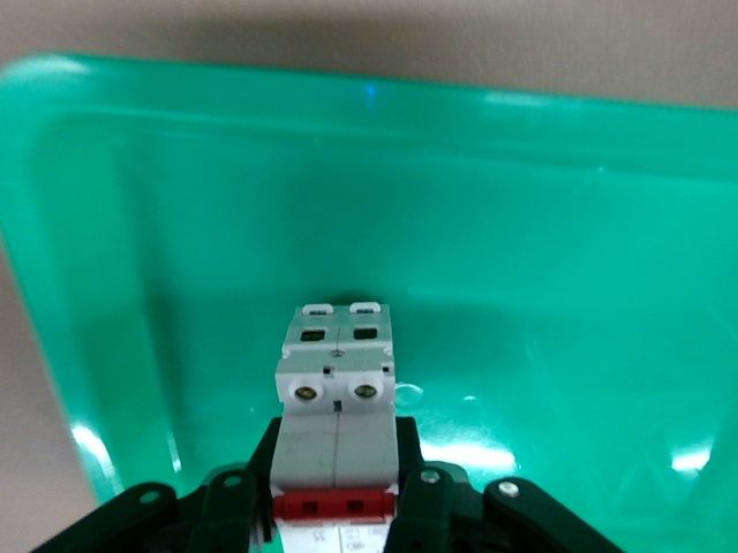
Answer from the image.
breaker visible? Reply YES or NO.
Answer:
YES
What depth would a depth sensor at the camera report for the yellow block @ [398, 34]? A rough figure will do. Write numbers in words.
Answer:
not in this picture
